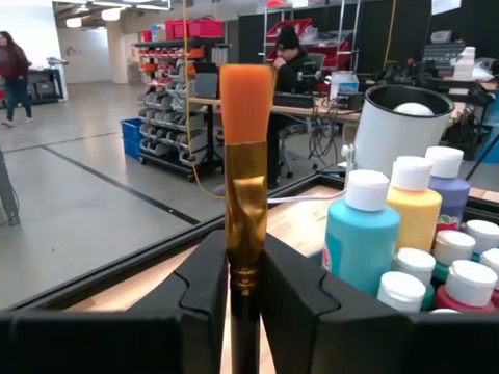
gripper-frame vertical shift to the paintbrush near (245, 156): 0.03 meters up
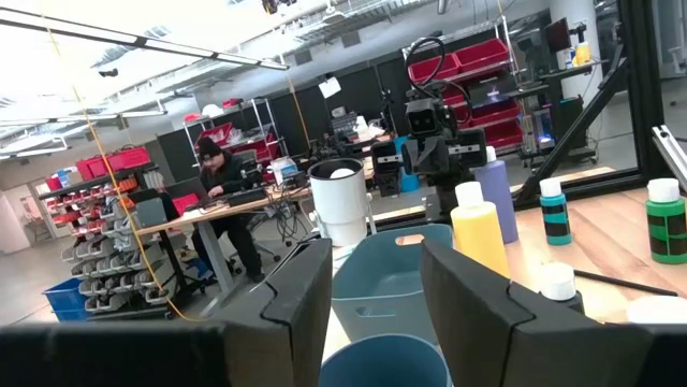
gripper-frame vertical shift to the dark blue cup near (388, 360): 0.13 meters down
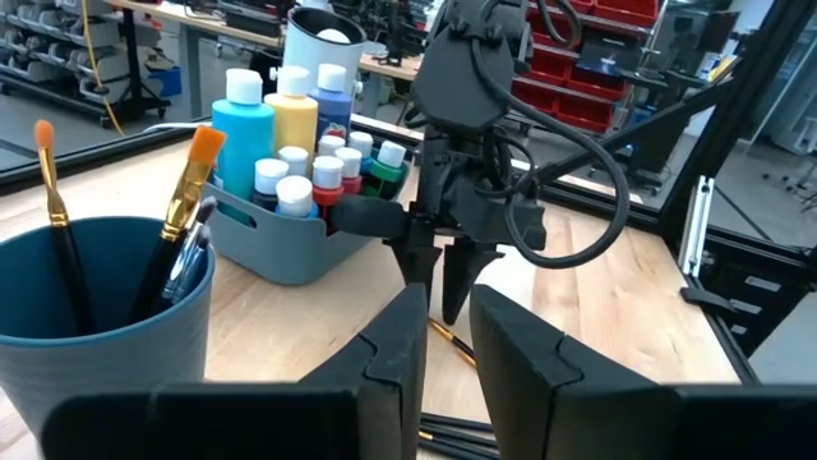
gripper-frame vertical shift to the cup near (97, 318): 0.05 meters down
